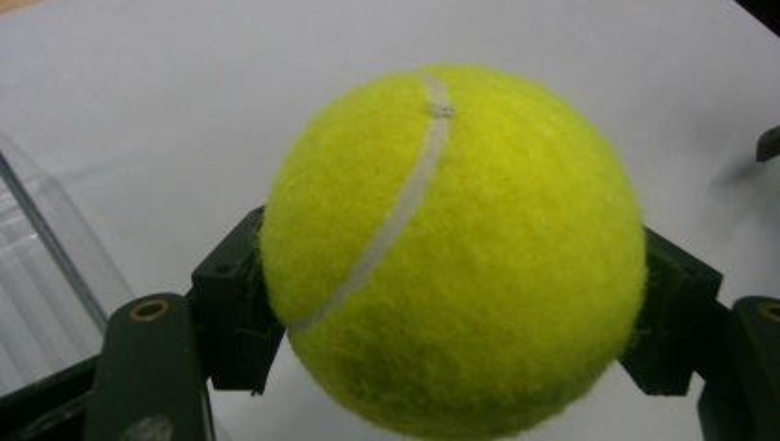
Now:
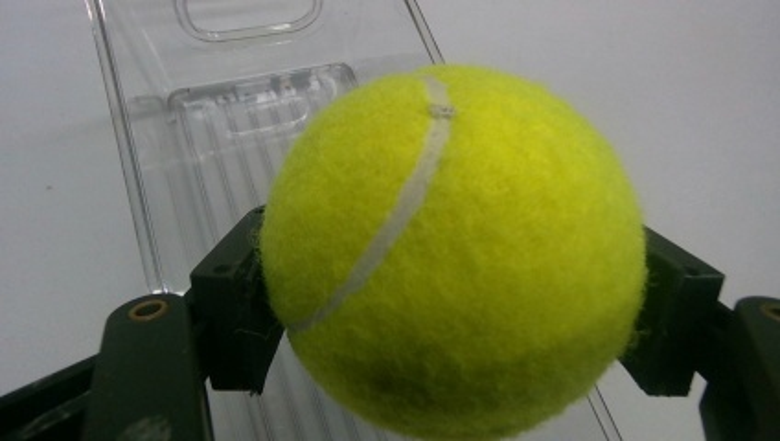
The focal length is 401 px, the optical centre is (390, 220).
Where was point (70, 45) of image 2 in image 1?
out of view
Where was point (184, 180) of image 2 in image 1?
out of view
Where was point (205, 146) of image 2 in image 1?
out of view
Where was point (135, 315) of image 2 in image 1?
on the gripper
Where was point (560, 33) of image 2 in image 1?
[293, 65]
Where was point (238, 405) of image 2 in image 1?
out of view
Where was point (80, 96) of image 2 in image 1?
out of view
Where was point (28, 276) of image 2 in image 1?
out of view
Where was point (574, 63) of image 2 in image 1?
[312, 92]
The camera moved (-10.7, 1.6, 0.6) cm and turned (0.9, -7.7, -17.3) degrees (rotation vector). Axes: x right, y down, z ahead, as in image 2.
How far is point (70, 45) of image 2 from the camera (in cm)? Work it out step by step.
In image 1: out of view, so can't triangulate
Depth ≈ 19.0 cm
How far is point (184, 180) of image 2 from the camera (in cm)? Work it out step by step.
In image 1: out of view, so can't triangulate
Depth ≈ 17.9 cm
